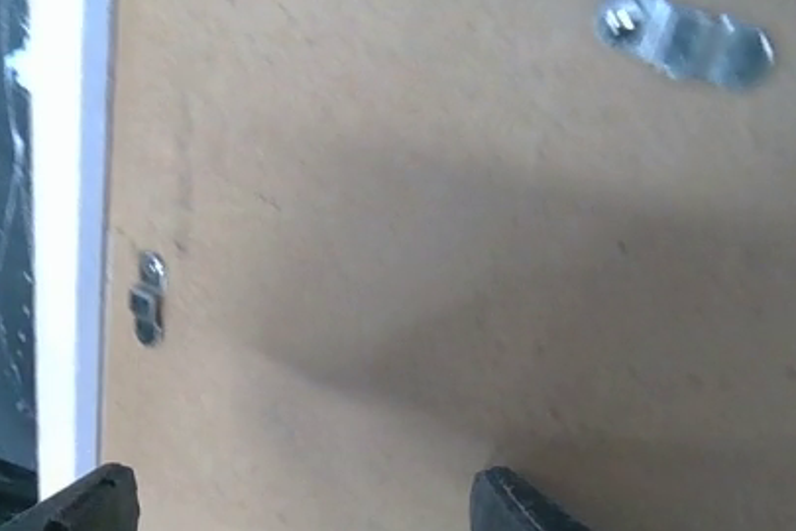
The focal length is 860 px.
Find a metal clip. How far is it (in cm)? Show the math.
Position in the image: (698, 44)
Opposite edges: (599, 15), (769, 68)
Span in the image = √((769 - 599)² + (68 - 15)²) = 178 px
Actual span ≈ 2.3 cm
Depth = focal length · actual span / span in the image = 860 · 2.3 / 178 = 11.1 cm
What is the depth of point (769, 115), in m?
0.107
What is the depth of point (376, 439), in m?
0.166
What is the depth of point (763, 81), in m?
0.106
